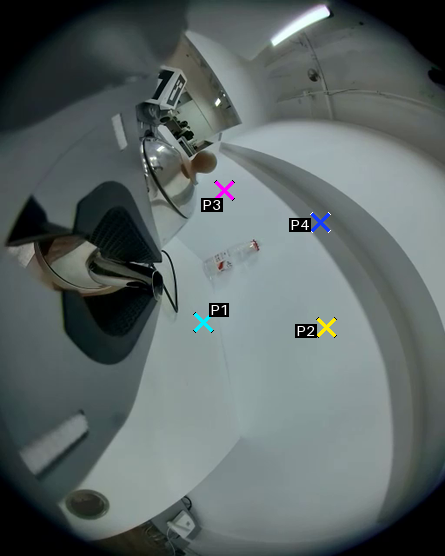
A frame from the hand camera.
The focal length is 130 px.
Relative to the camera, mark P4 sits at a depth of 52.6 centimetres.
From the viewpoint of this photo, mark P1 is 46.2 centimetres away.
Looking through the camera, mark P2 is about 36.3 centimetres away.
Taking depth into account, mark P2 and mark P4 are 47.9 centimetres apart.
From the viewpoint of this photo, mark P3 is 106.9 centimetres away.
